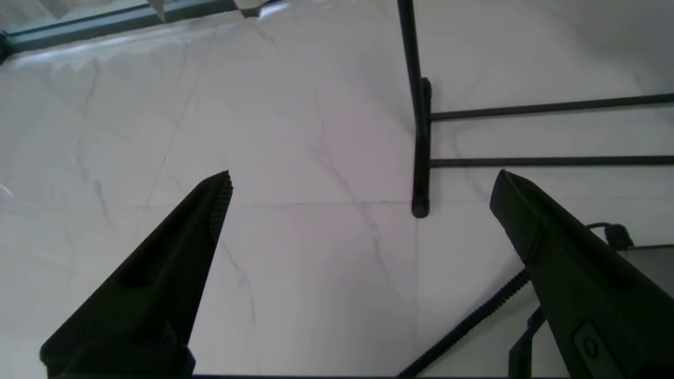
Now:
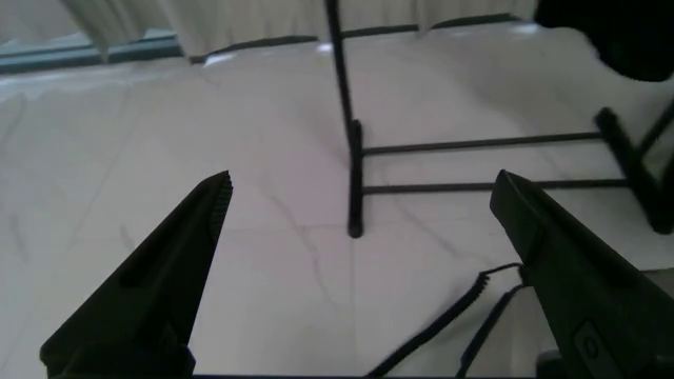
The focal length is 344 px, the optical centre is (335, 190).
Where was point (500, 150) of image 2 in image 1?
[605, 113]
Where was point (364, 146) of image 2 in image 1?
[433, 110]
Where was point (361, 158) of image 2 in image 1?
[429, 124]
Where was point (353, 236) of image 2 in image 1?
[417, 215]
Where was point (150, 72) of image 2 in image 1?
[206, 28]
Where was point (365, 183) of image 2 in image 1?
[433, 155]
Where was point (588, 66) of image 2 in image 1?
out of view
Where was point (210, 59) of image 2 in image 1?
[264, 10]
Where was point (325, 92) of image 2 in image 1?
[389, 43]
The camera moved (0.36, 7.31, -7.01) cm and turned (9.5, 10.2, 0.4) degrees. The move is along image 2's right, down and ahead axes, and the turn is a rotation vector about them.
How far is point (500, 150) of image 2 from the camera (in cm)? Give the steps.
Match in image 1: (605, 113)
Lens distortion: small
Without the rotation = (605, 113) rotated by (-9.5, -10.2, -0.4) degrees = (513, 175)
Disparity in y = 175 − 150 = 25 px
Pixels from centre = 175 − 190 = -15 px
Depth = (focal length × move down − pixels from centre × move ahead) ÷ disparity = (344 × 7.31 − (-15) × (-7.01)) ÷ 25 = (2514.64 − 105.15) ÷ 25 = 2409.49 ÷ 25 = 96.4 cm
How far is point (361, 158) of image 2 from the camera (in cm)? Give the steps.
Match in image 1: (429, 124)
Lens distortion: small
Without the rotation = (429, 124) rotated by (-9.5, -10.2, -0.4) degrees = (364, 183)
Disparity in y = 183 − 158 = 25 px
Pixels from centre = 183 − 190 = -7 px
Depth = (focal length × move down − pixels from centre × move ahead) ÷ disparity = (344 × 7.31 − (-7) × (-7.01)) ÷ 25 = (2514.64 − 49.07) ÷ 25 = 2465.57 ÷ 25 = 98.6 cm
